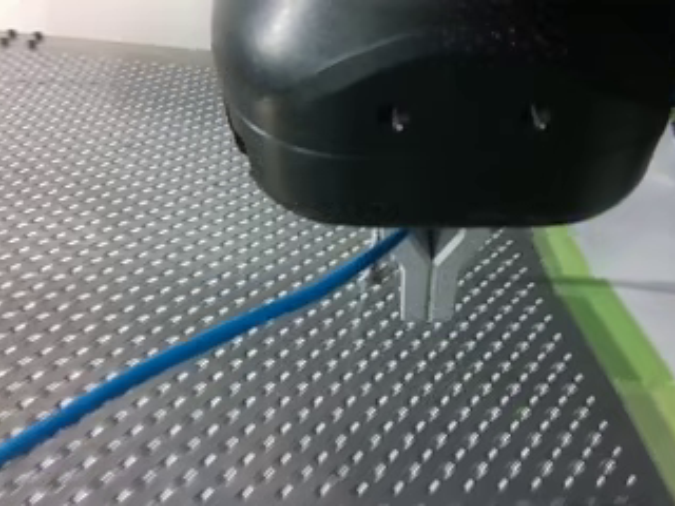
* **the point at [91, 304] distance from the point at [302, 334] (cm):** 13.8
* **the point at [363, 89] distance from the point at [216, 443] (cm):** 31.1
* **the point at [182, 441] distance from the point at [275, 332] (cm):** 10.2
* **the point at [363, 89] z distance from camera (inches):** 3.0
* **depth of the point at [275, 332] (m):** 0.430
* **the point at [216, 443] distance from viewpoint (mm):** 352
